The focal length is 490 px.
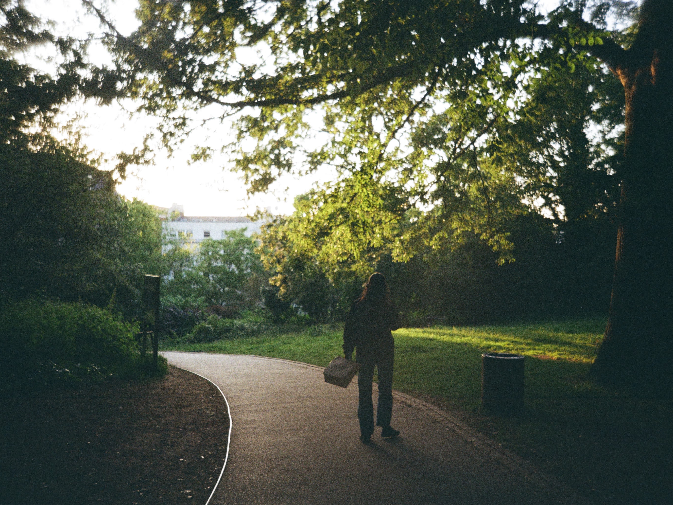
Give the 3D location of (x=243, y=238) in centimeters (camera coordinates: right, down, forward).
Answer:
(-1074, -167, 5693)

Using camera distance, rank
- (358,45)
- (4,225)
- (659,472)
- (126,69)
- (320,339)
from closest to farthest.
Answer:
(659,472)
(358,45)
(126,69)
(4,225)
(320,339)

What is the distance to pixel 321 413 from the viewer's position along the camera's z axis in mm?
7013

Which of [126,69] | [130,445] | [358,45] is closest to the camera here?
[130,445]

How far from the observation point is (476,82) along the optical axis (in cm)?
704

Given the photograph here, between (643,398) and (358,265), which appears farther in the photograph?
(358,265)

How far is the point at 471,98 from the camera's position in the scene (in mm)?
7037

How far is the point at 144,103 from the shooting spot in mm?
9363

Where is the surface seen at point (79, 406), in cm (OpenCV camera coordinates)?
(-345, 208, 661)

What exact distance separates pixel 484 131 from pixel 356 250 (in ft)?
13.1

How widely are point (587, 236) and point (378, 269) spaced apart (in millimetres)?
12996

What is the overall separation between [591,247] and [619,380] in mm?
23527

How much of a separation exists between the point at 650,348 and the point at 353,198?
20.7 ft

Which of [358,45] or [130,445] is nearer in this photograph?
[130,445]

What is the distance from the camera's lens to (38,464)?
4.64 meters

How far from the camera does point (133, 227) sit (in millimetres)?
33947

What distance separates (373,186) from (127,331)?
6.28 m

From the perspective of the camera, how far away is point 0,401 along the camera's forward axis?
21.1 feet

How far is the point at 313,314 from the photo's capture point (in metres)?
27.4

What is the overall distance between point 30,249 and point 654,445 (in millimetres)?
13592

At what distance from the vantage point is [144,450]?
5253mm

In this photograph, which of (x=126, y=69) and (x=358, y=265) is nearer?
(x=126, y=69)

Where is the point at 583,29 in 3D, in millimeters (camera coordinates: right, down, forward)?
(4057, -3658, 8026)
